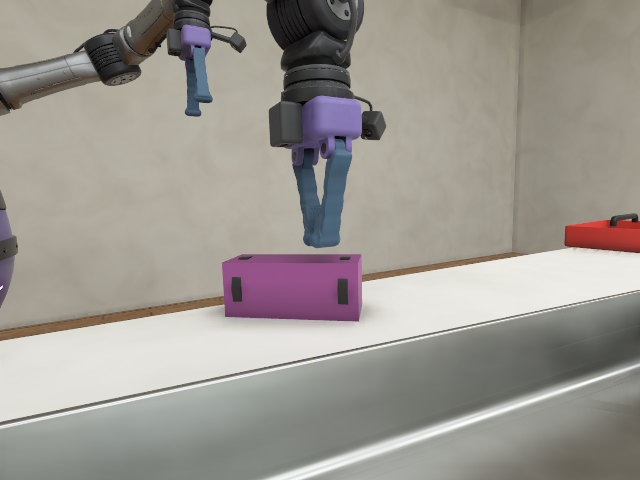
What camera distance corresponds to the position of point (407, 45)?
3.984 metres

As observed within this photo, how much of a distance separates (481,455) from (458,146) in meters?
4.815

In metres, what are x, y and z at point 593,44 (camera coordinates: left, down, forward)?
(-3.132, -2.239, 4.098)

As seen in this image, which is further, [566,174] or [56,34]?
[566,174]

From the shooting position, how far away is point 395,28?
3.888 metres

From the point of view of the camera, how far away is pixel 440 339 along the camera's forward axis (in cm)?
17.5

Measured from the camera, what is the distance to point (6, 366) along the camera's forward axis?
0.276 m

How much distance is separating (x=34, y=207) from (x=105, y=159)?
0.588 metres

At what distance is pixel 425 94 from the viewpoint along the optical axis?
4169 millimetres

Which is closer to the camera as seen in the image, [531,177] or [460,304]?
[460,304]

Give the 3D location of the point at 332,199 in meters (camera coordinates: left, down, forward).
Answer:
(-0.011, -0.037, 0.327)

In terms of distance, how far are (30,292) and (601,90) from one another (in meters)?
5.892

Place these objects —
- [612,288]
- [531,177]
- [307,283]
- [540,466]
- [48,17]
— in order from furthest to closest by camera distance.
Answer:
[531,177] > [48,17] > [612,288] > [307,283] > [540,466]

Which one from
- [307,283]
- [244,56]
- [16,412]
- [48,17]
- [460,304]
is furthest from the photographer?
[244,56]

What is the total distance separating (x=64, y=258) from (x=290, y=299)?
3.008m

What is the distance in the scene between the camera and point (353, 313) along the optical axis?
351 mm

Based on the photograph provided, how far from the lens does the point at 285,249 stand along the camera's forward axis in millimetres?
3530

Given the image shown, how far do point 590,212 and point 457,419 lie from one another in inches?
203.65

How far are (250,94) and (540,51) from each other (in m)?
3.903

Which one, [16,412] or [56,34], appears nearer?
[16,412]

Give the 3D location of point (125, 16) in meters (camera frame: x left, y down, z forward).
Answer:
(1.485, -1.706, 2.731)

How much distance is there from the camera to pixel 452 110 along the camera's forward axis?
172.87 inches

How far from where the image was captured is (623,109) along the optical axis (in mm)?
3901
